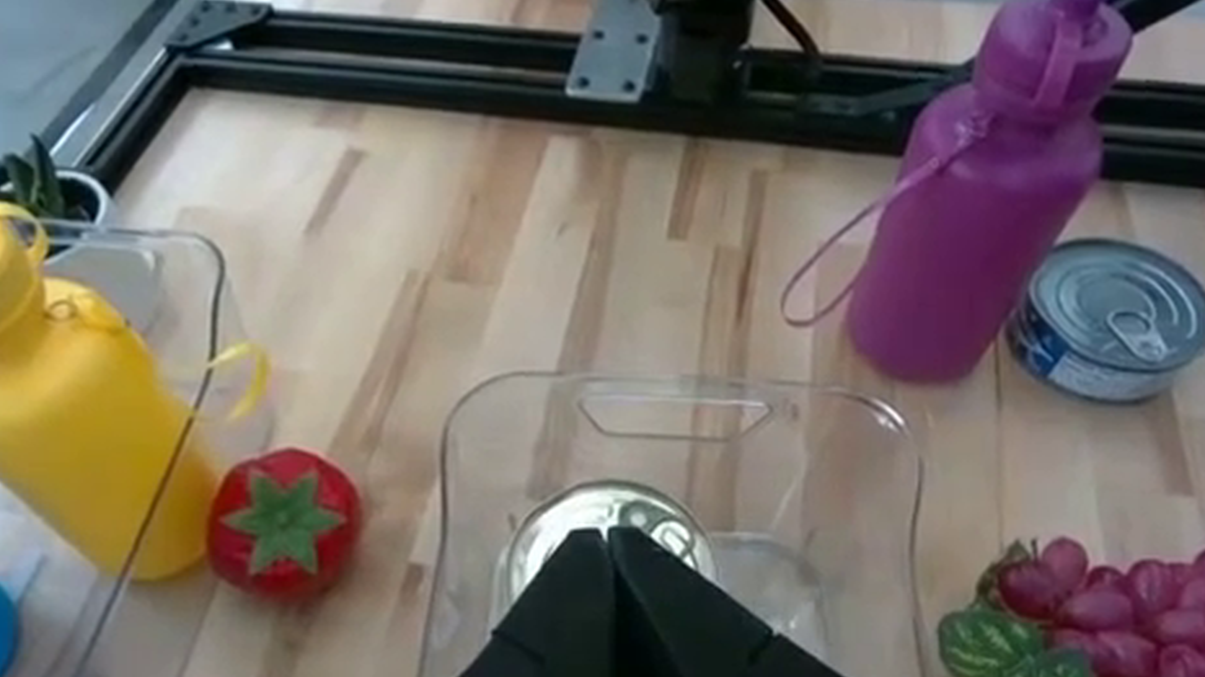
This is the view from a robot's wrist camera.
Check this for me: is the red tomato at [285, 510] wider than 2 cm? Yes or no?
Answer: yes
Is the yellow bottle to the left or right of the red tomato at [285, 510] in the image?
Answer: left
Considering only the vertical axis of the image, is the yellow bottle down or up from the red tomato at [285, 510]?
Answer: up
